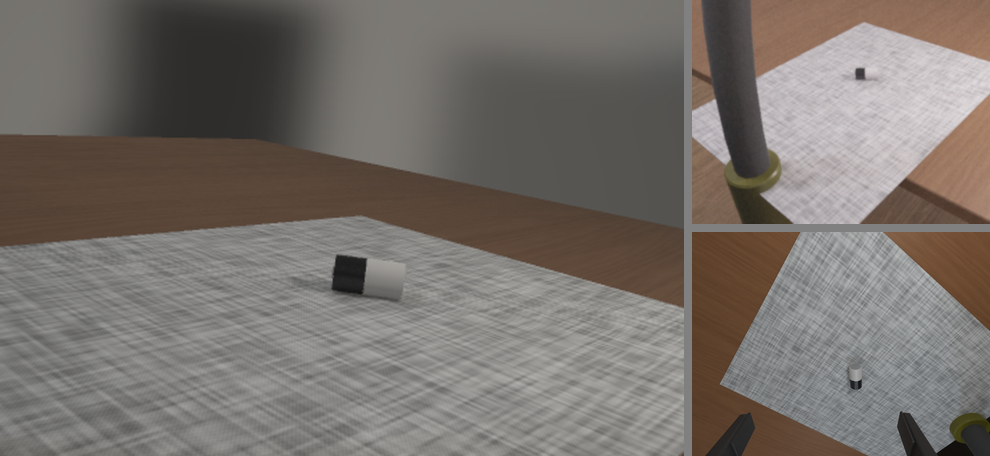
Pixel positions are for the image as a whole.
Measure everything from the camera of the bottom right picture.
How much farther into the scene does the point at (949, 403) lie than the point at (855, 327) in centimeters? Number only. -> 8.3
What's the distance between the point at (855, 327) and the battery at (855, 376) in centimeters? Number only. -> 10.0
How far is the point at (930, 289) to the point at (941, 248) in centimeters? Number only. -> 6.4
Find the depth of the battery at (855, 376). [centimeters] Number only. -> 35.2
dist the point at (970, 361) to the point at (875, 360) in centimeters? Number only. -> 20.5
how far is the point at (949, 403) from the point at (908, 245) in real life
[centimeters] Number only. -> 36.8
